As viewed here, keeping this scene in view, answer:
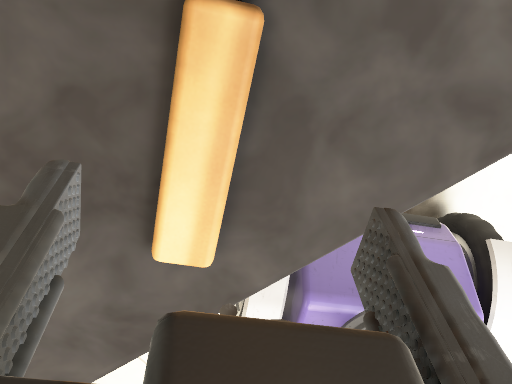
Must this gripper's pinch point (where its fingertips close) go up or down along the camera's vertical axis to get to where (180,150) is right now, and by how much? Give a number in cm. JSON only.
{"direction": "up", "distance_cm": 2.8}

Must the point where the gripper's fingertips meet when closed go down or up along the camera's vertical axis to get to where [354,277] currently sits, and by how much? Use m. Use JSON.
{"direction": "down", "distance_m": 0.021}

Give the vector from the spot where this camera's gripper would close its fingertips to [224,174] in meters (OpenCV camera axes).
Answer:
(-0.005, -0.018, 0.056)

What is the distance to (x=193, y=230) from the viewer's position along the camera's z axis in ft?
0.746

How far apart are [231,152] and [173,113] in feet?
0.100

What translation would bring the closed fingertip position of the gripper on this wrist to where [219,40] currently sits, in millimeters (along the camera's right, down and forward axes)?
(-5, -69, 26)

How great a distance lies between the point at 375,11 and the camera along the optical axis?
195 mm

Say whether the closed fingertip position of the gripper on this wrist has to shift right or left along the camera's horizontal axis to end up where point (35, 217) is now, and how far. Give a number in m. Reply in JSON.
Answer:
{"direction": "left", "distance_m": 0.045}

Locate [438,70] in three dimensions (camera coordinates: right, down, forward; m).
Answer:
(0.081, -0.054, 0.209)

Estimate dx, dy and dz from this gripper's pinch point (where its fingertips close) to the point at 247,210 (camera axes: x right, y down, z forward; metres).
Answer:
(0.005, 0.000, 0.082)

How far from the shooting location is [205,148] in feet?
0.676

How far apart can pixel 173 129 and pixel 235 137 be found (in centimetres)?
2.7

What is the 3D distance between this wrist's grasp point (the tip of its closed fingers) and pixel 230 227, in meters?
0.087

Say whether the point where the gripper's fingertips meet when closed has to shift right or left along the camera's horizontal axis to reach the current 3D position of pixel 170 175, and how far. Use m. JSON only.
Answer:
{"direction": "left", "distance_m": 0.029}

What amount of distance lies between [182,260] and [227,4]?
123 millimetres

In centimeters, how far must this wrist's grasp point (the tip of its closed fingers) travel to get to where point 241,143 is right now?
7.1

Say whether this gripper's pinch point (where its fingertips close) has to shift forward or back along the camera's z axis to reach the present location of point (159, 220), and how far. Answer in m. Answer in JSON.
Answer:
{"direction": "forward", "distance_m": 0.067}

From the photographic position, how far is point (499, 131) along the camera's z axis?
22.5 cm

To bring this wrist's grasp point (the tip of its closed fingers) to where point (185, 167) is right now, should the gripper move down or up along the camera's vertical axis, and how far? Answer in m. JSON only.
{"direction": "up", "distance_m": 0.021}

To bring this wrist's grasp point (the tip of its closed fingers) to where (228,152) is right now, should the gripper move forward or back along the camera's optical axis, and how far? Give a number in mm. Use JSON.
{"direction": "forward", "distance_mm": 50}
